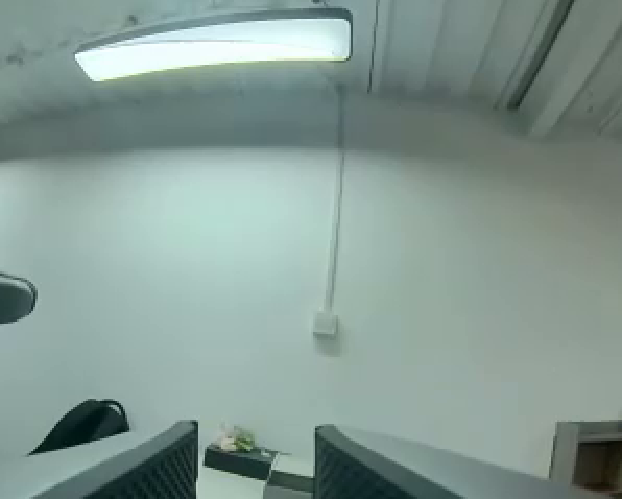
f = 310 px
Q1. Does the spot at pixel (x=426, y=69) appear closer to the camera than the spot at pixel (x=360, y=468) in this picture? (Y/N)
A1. N

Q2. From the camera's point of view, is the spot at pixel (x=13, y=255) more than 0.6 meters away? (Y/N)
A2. Y

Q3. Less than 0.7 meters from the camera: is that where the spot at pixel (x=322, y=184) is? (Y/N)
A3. N

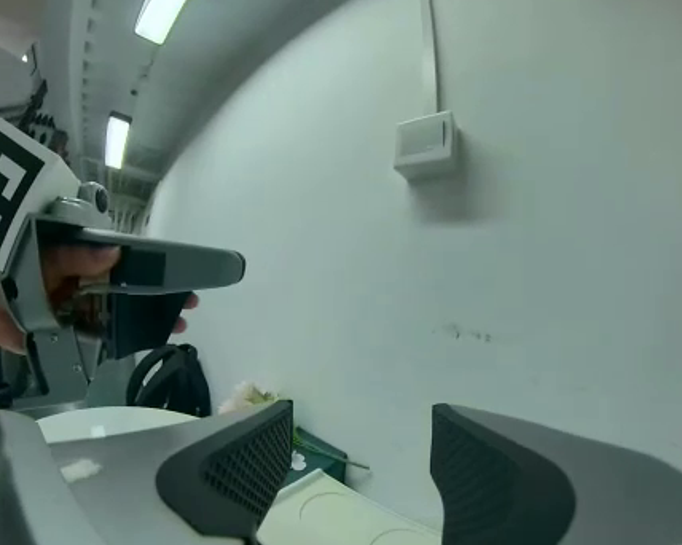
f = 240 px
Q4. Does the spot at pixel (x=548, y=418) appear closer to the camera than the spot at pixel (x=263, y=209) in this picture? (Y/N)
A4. Y

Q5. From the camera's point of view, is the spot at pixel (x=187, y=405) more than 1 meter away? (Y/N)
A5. N

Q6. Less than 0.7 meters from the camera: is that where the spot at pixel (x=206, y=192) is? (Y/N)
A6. N

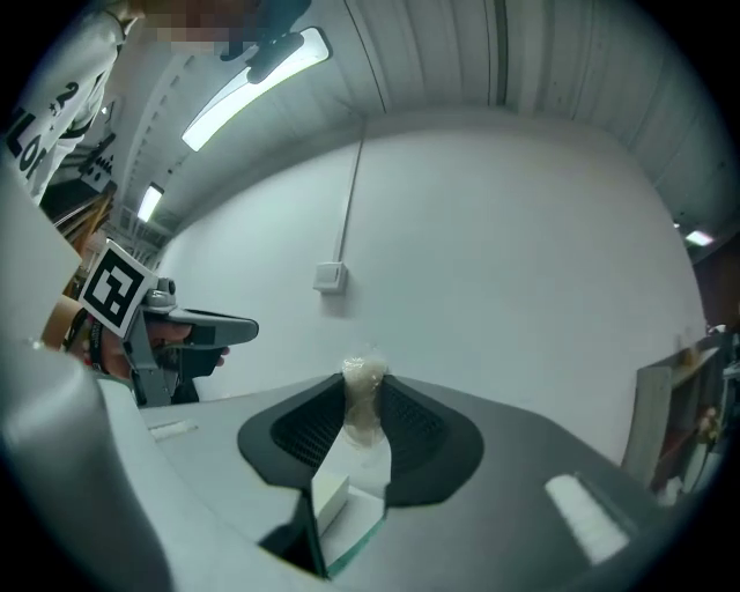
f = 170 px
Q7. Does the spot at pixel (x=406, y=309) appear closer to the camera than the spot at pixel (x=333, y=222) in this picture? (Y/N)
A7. Y

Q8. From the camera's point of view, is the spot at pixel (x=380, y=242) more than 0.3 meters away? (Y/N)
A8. Y

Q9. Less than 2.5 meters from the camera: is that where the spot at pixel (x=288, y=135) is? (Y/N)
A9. Y

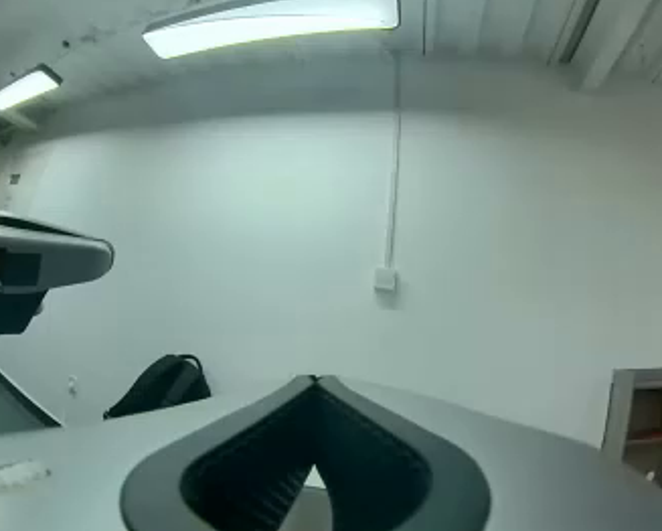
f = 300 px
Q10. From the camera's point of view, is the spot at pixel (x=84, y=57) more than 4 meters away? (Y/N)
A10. N

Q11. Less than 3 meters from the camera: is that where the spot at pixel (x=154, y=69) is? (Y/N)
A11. Y

